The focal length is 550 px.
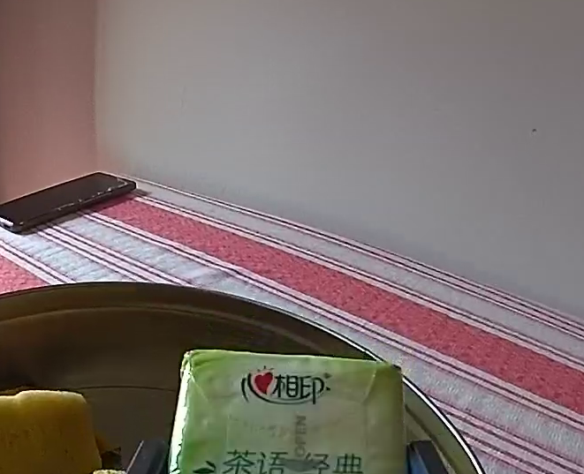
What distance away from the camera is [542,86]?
379mm

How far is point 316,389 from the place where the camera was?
0.374ft

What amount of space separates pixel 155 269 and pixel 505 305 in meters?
0.277

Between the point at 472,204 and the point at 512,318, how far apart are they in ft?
0.344

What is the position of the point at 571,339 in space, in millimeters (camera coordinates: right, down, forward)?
(211, 71, 365)

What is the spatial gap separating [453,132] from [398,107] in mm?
53

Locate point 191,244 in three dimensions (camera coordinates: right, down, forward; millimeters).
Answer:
(-86, 5, 461)

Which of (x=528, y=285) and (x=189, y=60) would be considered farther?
(x=189, y=60)

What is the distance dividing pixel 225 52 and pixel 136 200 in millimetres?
179

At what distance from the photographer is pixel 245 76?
0.528m

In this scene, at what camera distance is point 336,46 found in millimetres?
467

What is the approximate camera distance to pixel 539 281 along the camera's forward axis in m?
0.422

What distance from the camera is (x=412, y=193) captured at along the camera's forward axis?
0.469 m

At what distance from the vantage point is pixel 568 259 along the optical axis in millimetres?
403

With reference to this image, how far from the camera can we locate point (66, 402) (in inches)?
7.29

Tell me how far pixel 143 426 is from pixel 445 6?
0.378 meters

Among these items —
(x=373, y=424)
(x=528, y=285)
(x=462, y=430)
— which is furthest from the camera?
(x=528, y=285)

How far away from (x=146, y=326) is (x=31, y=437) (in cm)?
9.2

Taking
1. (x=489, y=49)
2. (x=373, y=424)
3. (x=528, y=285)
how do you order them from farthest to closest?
(x=528, y=285) → (x=489, y=49) → (x=373, y=424)

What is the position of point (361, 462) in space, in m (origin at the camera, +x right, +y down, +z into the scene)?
(0.014, 0.045, 0.101)

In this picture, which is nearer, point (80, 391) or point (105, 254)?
point (80, 391)

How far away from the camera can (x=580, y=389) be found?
0.307m

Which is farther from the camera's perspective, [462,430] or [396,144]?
[396,144]
